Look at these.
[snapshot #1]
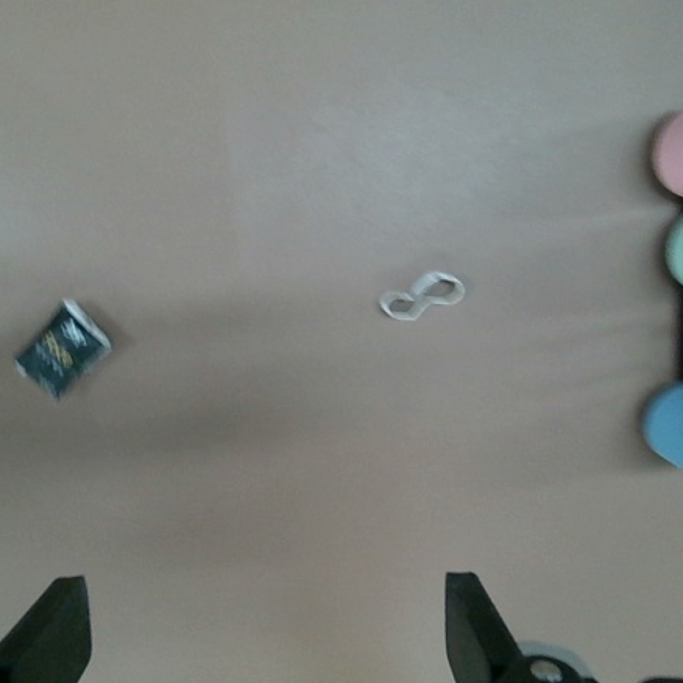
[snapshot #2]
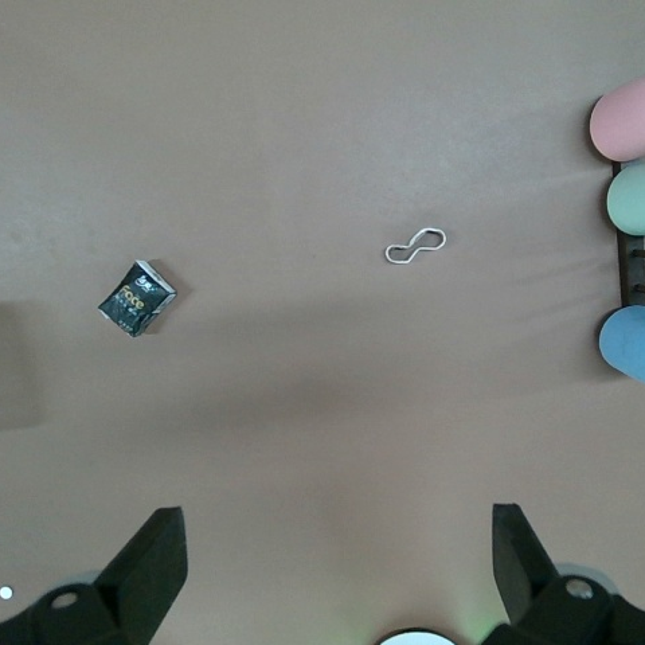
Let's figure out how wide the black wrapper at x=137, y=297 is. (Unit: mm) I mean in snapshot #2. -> 52
